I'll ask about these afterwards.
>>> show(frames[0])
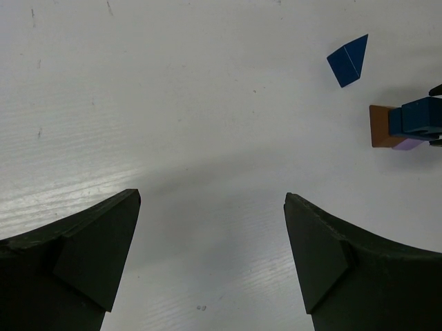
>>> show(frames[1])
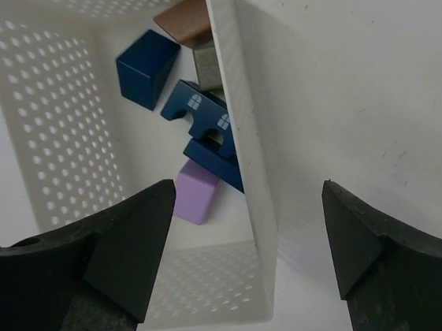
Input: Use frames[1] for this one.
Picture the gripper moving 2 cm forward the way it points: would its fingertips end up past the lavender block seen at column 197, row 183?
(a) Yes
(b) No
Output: b
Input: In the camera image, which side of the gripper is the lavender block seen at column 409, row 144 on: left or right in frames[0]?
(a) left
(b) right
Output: b
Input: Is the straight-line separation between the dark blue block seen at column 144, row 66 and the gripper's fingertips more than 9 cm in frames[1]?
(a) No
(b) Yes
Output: b
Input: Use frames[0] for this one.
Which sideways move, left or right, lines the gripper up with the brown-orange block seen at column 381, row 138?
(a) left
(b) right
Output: b
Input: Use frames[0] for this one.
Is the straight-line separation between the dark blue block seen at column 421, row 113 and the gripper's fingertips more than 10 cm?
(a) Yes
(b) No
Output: a
